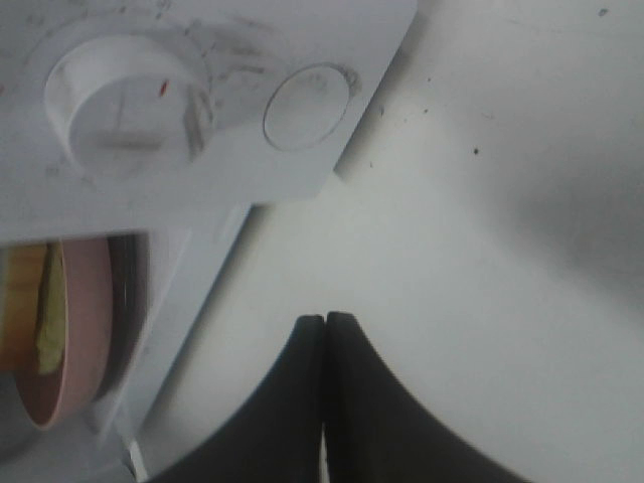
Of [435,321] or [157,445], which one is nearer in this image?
[435,321]

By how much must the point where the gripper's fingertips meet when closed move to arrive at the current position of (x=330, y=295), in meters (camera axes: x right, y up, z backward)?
(0.004, -0.004, -0.123)

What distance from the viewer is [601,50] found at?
0.480 feet

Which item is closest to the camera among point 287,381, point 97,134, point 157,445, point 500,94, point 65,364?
point 287,381

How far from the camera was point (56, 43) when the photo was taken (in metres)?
0.11

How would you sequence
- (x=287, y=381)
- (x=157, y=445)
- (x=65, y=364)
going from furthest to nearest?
1. (x=157, y=445)
2. (x=65, y=364)
3. (x=287, y=381)

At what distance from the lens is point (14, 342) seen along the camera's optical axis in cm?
32.6

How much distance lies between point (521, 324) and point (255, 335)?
0.16m

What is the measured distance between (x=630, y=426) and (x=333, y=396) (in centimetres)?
10.9

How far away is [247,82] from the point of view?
150mm

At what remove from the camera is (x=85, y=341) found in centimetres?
27.7

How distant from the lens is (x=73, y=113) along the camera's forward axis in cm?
11.1

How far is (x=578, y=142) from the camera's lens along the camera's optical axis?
0.15 metres

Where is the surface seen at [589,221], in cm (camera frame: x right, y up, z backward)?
(8.1, 0.0, -15.3)

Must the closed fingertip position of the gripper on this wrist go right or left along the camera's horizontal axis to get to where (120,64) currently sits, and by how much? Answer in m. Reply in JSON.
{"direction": "left", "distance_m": 0.045}

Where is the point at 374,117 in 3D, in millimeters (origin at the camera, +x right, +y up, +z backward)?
(23, 45, -213)

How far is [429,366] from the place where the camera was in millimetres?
203

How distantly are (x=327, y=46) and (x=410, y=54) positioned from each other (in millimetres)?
51

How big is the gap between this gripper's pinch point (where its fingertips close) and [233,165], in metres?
0.08

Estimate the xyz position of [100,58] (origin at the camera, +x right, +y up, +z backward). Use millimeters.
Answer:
(-49, 37, -113)

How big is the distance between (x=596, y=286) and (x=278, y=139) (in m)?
0.11

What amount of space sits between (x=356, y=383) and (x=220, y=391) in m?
0.26

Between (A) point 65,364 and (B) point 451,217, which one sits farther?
(A) point 65,364

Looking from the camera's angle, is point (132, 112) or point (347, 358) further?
point (132, 112)

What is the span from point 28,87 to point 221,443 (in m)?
0.09

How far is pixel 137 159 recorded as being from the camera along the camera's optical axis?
12.7cm

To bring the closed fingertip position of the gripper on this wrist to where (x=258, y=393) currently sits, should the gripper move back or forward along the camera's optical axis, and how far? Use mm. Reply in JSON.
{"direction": "back", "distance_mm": 38}
